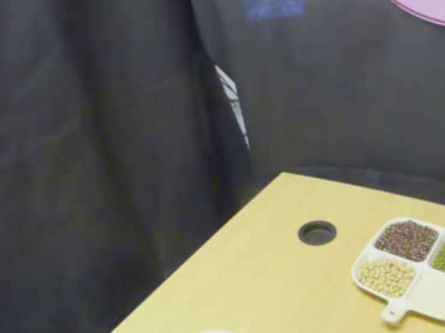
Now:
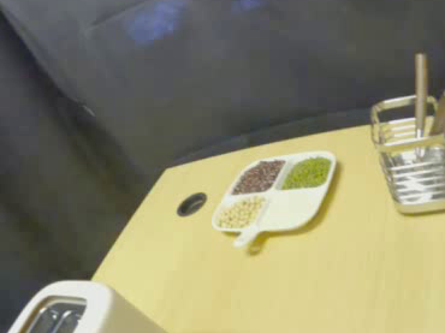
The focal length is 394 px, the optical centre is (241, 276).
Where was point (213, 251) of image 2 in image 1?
[342, 305]
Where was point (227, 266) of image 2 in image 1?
[357, 330]
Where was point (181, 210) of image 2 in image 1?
[302, 234]
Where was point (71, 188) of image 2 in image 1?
[173, 155]
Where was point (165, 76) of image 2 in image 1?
[336, 78]
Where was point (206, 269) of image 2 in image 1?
[332, 326]
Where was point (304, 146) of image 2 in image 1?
out of view
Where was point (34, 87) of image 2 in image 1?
[181, 29]
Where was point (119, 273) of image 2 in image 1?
[219, 283]
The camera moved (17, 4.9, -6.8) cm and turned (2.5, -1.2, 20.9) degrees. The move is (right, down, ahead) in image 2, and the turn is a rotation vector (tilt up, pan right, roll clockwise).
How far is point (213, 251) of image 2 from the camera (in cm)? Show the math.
In image 1: (342, 305)
Lens distortion: too large to triangulate
Depth ~ 50.3 cm
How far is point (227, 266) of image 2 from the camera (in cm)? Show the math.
In image 1: (357, 330)
Lens distortion: too large to triangulate
Depth ~ 47.1 cm
